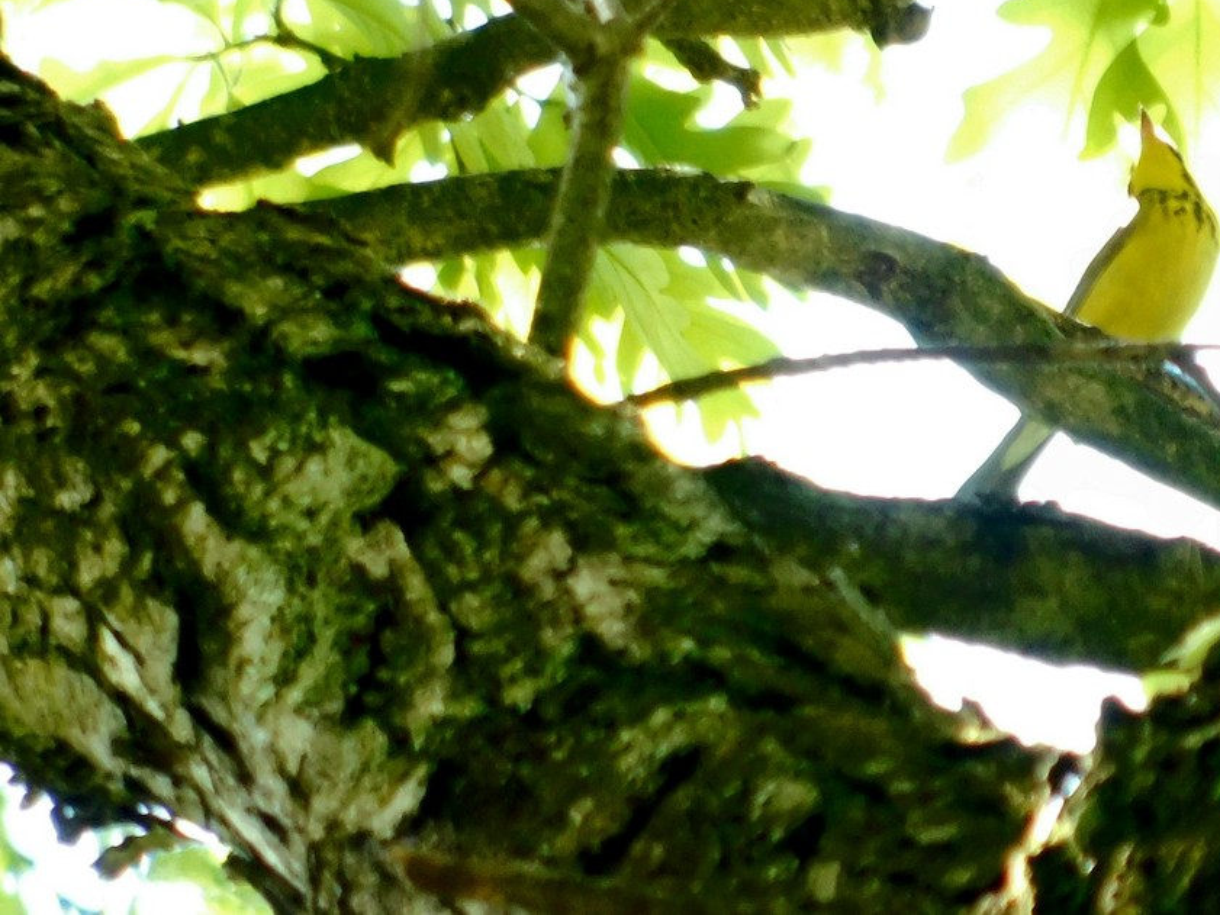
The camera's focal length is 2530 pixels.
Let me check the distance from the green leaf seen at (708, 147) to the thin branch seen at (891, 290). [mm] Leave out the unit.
196

